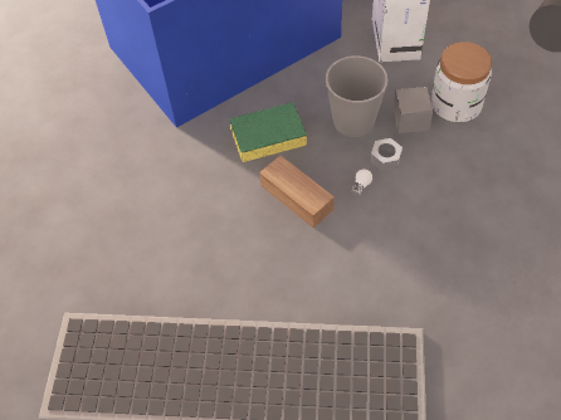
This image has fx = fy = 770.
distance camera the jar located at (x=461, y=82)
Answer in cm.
102.0
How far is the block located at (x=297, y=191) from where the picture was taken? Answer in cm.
100.0
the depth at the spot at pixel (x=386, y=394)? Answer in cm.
86.7
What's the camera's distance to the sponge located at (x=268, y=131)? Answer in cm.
106.1
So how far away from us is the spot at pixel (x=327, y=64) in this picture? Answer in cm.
116.1
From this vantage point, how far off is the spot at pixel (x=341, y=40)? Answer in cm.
118.7
